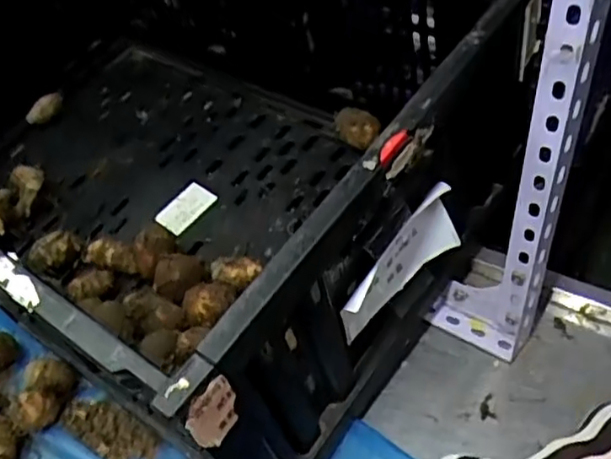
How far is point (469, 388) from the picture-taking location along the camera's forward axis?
1.762 feet

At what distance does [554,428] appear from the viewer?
50.3cm

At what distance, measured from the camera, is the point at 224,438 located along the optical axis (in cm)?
34.9

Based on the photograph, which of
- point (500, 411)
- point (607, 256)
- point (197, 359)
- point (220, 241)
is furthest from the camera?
point (607, 256)

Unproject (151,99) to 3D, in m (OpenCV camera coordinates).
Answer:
(-0.191, -0.162, 0.798)

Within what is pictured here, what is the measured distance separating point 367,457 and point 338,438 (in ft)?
0.09

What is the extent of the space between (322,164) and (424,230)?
196 millimetres

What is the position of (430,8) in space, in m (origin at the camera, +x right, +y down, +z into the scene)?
(0.099, -0.176, 0.513)

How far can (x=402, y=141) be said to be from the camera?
0.39 m

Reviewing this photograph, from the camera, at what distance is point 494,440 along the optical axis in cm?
50.6

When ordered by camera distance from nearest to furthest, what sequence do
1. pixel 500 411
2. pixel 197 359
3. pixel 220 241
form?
pixel 197 359 < pixel 500 411 < pixel 220 241

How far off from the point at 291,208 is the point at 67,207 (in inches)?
10.16

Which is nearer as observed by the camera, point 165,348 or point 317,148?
point 165,348

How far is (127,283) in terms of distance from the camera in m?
0.62

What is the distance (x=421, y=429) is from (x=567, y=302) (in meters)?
0.18

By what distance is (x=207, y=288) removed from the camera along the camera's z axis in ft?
1.84

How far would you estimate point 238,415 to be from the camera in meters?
0.35

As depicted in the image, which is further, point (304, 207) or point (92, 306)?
point (304, 207)

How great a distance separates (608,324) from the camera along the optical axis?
0.56 metres

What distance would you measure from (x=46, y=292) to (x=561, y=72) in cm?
33.4

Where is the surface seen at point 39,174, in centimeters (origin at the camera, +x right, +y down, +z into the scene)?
(-29.7, -6.2, 71.8)

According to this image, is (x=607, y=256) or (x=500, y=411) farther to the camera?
(x=607, y=256)

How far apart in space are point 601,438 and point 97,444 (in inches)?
15.37
